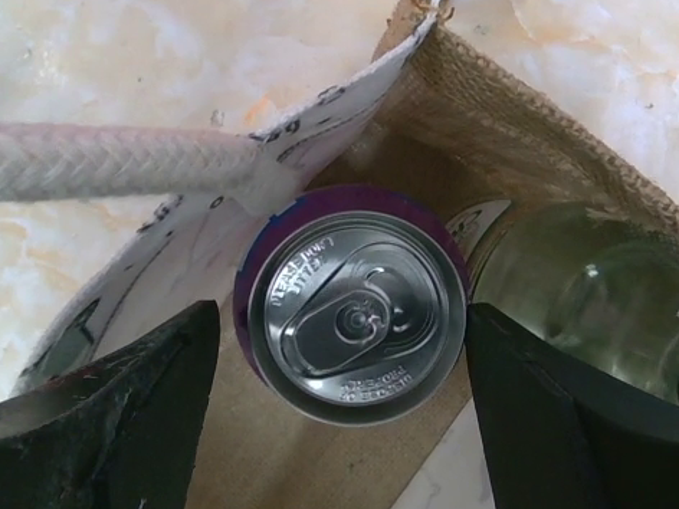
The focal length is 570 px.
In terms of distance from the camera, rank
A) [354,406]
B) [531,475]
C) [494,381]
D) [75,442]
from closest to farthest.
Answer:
1. [75,442]
2. [531,475]
3. [494,381]
4. [354,406]

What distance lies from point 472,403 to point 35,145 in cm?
23.6

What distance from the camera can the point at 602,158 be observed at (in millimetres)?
100

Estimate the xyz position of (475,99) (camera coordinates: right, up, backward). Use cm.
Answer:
(2.8, 3.2, -11.3)

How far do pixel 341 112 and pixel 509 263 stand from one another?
0.222 ft

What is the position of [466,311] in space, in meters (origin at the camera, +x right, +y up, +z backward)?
(0.032, -0.014, -0.143)

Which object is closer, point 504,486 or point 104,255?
point 504,486

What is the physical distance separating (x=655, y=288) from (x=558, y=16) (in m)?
0.176

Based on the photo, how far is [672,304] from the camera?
0.111 meters

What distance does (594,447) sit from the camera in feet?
0.228

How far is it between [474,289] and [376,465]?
0.138 meters

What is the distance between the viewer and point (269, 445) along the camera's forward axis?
262 mm

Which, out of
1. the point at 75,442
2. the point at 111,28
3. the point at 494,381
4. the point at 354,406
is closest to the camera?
the point at 75,442

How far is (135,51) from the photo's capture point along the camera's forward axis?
237 mm

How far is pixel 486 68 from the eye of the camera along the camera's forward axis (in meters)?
0.103

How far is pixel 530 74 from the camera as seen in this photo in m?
0.248

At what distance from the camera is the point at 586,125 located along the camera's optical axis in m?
0.253

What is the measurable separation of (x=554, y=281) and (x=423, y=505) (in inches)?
6.93

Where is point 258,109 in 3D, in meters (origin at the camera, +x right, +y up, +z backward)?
(-0.035, 0.063, -0.243)

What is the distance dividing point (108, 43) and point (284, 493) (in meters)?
0.215

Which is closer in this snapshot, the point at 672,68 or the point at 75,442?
the point at 75,442

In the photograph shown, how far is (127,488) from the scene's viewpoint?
89 millimetres

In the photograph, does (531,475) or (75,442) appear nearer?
(75,442)
